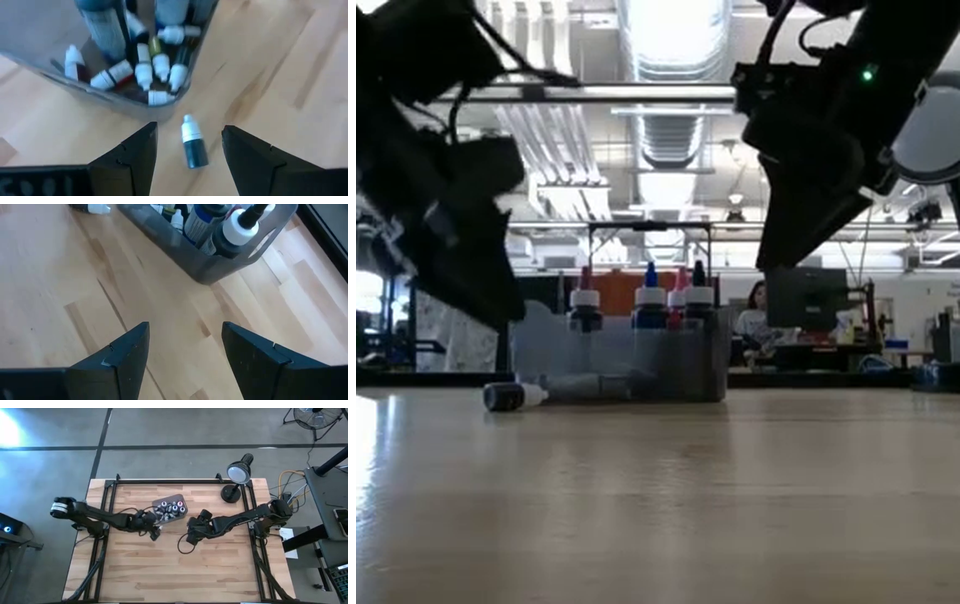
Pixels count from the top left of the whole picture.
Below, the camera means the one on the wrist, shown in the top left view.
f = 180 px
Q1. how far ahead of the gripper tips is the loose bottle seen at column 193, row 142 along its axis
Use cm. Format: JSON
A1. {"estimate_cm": 4.2}

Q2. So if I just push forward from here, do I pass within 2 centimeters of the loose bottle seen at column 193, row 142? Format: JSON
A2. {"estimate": false}

